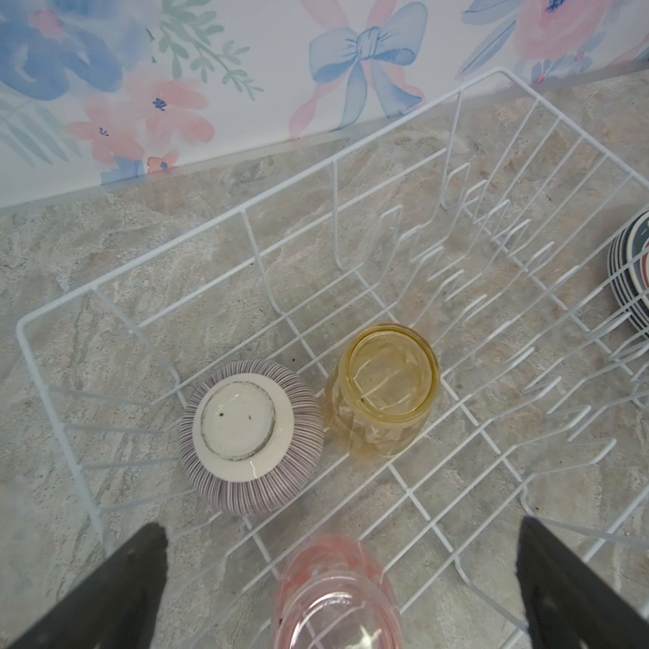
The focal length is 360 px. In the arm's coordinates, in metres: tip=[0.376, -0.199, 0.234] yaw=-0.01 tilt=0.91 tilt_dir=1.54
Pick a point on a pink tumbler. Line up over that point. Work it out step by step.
Pink tumbler: pixel (337, 600)
Spot straight below the gripper: (324, 527)
Offset right in the picture ~ 0.005 m
Offset up in the picture ~ -0.029 m
Picture right, in the arm's axes = (cos(yaw), sin(yaw)) = (cos(-0.01), sin(-0.01)) = (1.000, -0.010)
Picture up, in the arm's axes = (-sin(yaw), cos(yaw)) = (0.010, 1.000)
Move = offset right * picture right + offset up * picture up = 0.005 * (1.000, -0.010) + (-0.029) * (0.010, 1.000) = (0.005, -0.029) m
New position = tip + move = (0.376, -0.199) + (0.005, -0.029) = (0.381, -0.228) m
Length of the move = sqrt(0.005**2 + (-0.029)**2) = 0.029 m
Lined up before the move (within 0.02 m)? 0.029 >= 0.02, so no
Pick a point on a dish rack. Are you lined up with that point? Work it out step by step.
Dish rack: pixel (452, 226)
Spot straight below the gripper: (324, 527)
Offset right in the picture ~ 0.143 m
Offset up in the picture ~ 0.282 m
Picture right, in the arm's axes = (cos(yaw), sin(yaw)) = (cos(-0.01), sin(-0.01)) = (1.000, -0.010)
Picture up, in the arm's axes = (-sin(yaw), cos(yaw)) = (0.010, 1.000)
Move = offset right * picture right + offset up * picture up = 0.143 * (1.000, -0.010) + 0.282 * (0.010, 1.000) = (0.146, 0.281) m
New position = tip + move = (0.376, -0.199) + (0.146, 0.281) = (0.522, 0.082) m
Length of the move = sqrt(0.146**2 + 0.281**2) = 0.317 m
Lined up (within 0.02 m)? 0.317 >= 0.02, so no
